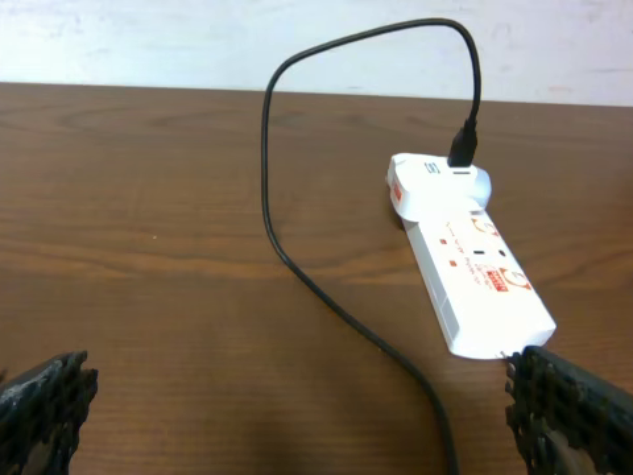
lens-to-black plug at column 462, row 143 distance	31 centimetres
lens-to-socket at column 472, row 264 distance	28 centimetres
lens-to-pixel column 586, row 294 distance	31 centimetres
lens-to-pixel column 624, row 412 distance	7 centimetres
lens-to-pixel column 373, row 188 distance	39 centimetres
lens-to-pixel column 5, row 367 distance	23 centimetres
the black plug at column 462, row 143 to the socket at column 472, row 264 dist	9 centimetres
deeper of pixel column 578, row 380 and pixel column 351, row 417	Pixel column 351, row 417
